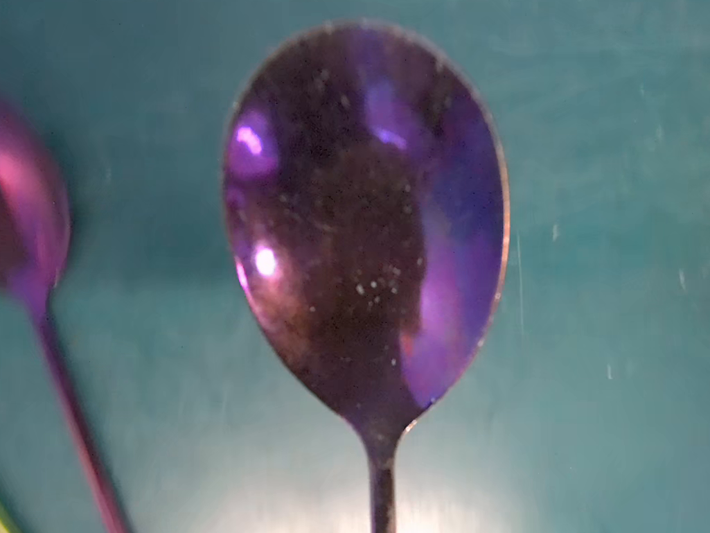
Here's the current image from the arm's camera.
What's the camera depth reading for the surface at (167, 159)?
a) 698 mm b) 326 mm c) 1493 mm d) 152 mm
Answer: d
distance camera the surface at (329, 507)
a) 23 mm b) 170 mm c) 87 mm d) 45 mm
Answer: b
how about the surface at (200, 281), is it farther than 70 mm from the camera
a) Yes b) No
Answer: a
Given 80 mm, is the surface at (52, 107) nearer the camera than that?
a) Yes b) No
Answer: b
